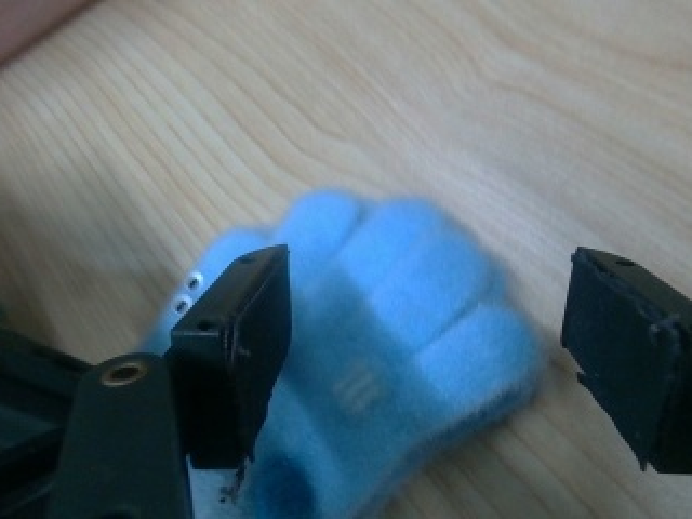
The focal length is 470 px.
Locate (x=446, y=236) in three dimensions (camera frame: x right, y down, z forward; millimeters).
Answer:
(26, -6, 121)

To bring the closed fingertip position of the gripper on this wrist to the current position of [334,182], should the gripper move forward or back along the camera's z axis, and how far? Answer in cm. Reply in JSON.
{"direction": "forward", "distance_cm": 3.8}

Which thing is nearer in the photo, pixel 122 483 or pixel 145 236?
pixel 122 483

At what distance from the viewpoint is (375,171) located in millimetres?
147

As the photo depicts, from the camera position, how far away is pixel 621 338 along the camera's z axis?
75 millimetres

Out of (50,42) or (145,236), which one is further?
(50,42)

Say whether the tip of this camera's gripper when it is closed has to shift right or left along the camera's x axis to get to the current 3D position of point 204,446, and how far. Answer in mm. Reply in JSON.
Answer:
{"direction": "left", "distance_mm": 39}

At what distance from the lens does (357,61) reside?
16.8cm

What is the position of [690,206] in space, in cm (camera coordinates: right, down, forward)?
(9.1, -1.4, 11.7)

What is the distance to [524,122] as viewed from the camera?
141 millimetres

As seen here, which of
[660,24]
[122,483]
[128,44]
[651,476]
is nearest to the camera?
[122,483]

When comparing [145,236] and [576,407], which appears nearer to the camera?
[576,407]

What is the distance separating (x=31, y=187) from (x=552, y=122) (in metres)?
0.186

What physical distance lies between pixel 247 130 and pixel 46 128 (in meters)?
0.090

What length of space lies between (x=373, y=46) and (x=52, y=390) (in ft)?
0.473

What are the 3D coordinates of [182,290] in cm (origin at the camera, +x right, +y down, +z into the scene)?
(-4.9, 0.9, 14.6)

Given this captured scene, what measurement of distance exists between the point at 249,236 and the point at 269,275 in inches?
1.93

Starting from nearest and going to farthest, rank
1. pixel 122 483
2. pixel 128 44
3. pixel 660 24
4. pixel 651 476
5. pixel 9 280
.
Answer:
pixel 122 483, pixel 651 476, pixel 660 24, pixel 9 280, pixel 128 44

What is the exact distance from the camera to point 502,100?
0.478 feet

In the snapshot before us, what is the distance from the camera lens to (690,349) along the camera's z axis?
6.0 centimetres

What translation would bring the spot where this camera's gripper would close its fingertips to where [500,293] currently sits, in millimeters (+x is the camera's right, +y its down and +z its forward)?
(23, 2, 9)

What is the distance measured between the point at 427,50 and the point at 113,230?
0.124 meters

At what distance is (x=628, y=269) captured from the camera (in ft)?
0.264

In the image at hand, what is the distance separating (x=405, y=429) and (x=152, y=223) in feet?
0.360

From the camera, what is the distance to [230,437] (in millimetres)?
71

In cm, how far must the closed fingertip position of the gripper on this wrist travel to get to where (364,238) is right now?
2.1

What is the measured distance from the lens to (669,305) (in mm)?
68
